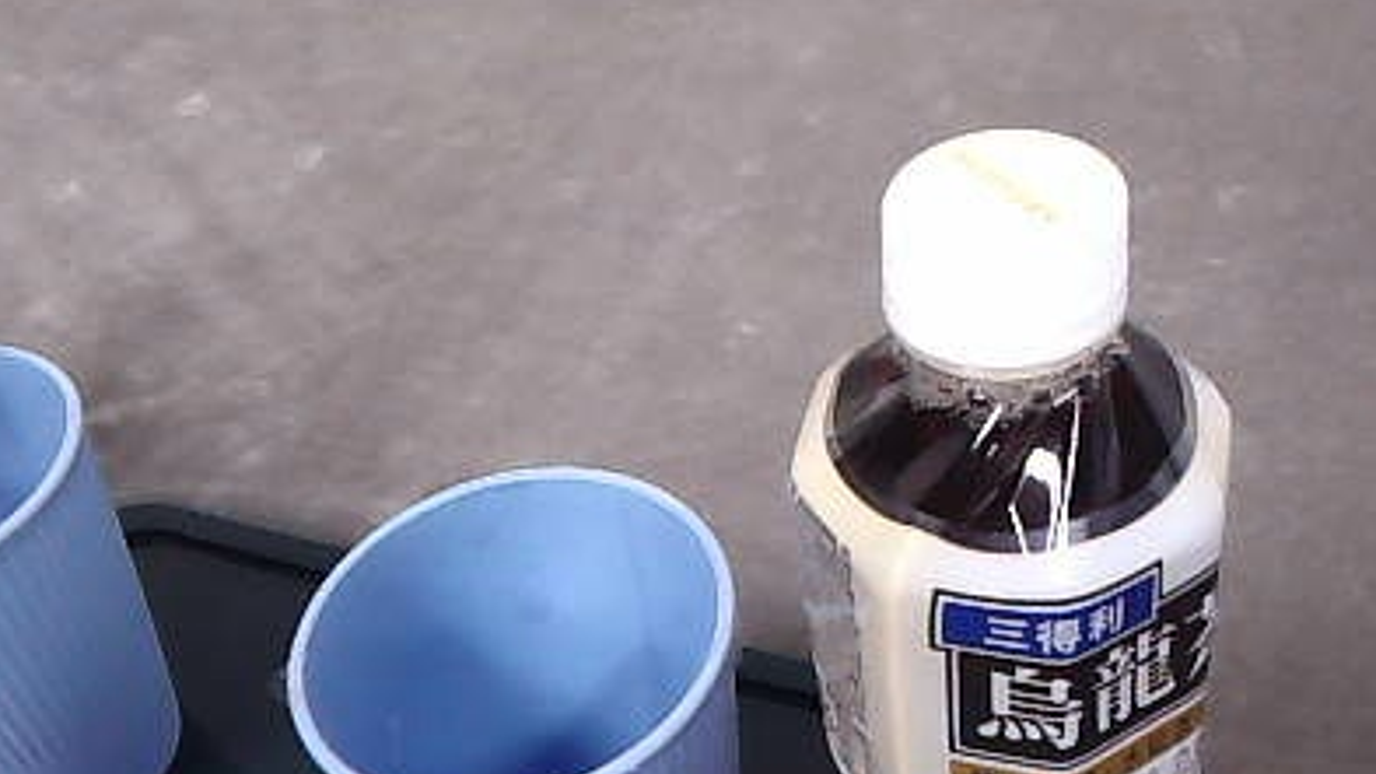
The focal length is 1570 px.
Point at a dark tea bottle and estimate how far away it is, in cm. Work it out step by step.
Location: (1006, 464)
Endpoints: (812, 621), (1206, 654)
Size in the image = sqrt((1206 - 812)**2 + (654 - 621)**2) = 395 px
True size ~ 5.6 cm
Depth = focal length * true size / size in the image = 1570 * 5.6 / 395 = 22.3 cm
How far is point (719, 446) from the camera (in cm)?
47.1
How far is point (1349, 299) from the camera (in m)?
0.475
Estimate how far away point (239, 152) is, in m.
0.632
